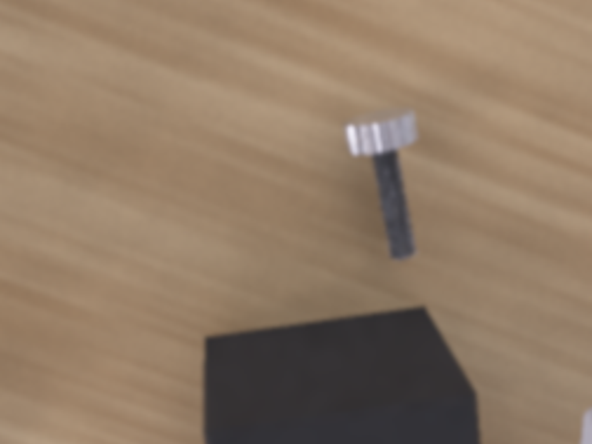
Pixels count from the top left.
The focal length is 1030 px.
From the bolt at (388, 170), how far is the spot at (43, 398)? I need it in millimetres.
The distance of the bolt at (388, 170) from the spot at (43, 398) is about 62 millimetres.

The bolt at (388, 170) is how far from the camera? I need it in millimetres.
The bolt at (388, 170) lies at roughly 142 millimetres from the camera.

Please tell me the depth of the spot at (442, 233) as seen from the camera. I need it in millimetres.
The picture puts the spot at (442, 233) at a depth of 151 millimetres.

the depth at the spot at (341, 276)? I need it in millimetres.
The picture puts the spot at (341, 276) at a depth of 152 millimetres.

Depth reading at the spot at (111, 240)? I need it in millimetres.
Measured from the camera, the spot at (111, 240) is 148 millimetres away.

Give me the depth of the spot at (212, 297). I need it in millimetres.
In this image, the depth of the spot at (212, 297) is roughly 151 millimetres.

